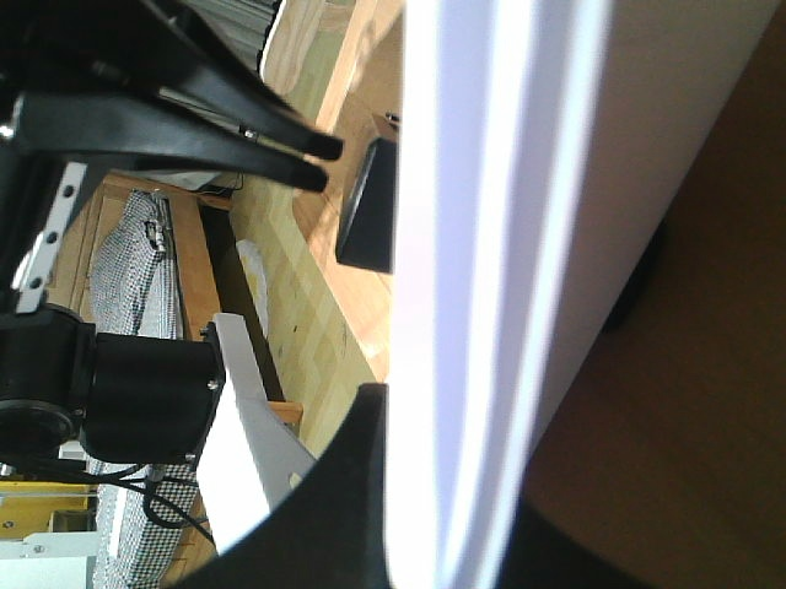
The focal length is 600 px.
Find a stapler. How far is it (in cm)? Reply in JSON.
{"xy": [369, 209], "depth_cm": 13.4}
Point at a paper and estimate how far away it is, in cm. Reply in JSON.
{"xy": [491, 246], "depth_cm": 5.9}
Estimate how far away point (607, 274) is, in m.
0.155
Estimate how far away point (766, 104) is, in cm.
15.6
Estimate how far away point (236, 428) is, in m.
0.428
